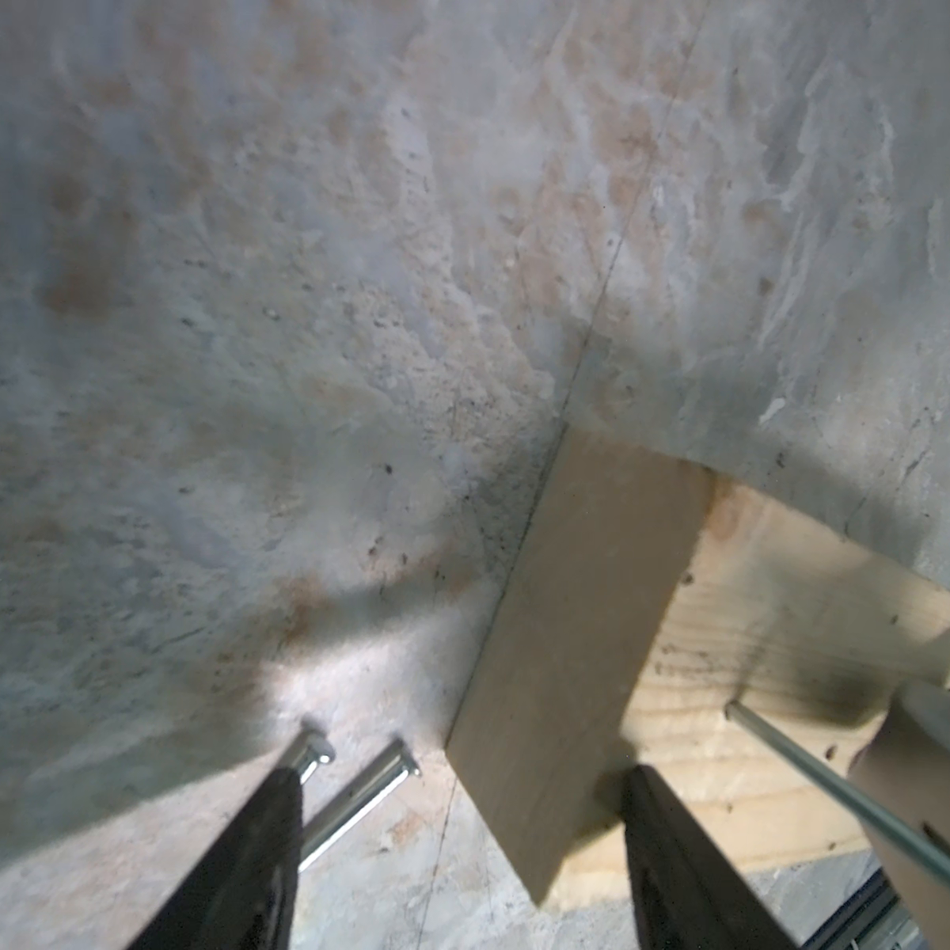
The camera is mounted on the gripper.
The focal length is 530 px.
### Is the nail at (x=803, y=758) less than 3.7 cm from where the fingers end?
Nope

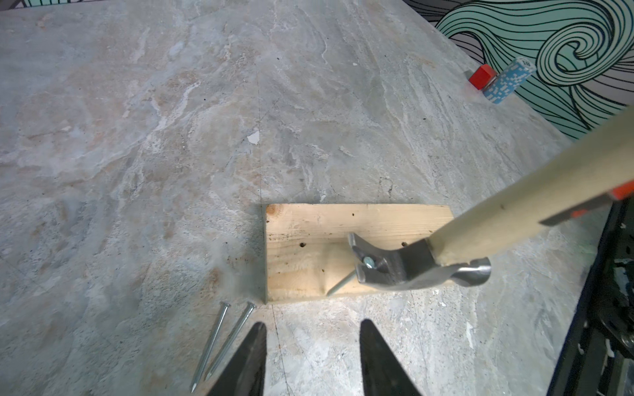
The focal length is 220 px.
### Is the block at (x=309, y=226) less than 8 cm from where the fingers end?
Nope

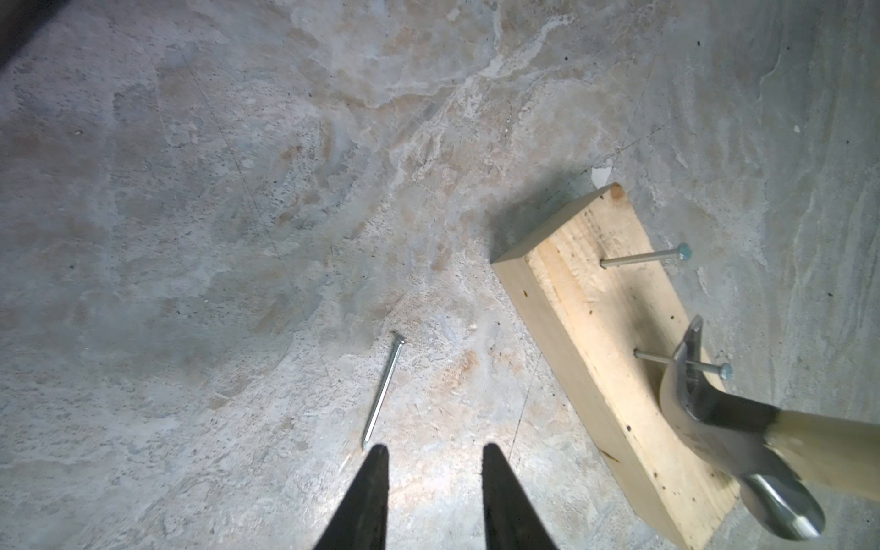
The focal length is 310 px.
### Is the nail at (x=652, y=357) less than 30 cm from where the fingers end?
Yep

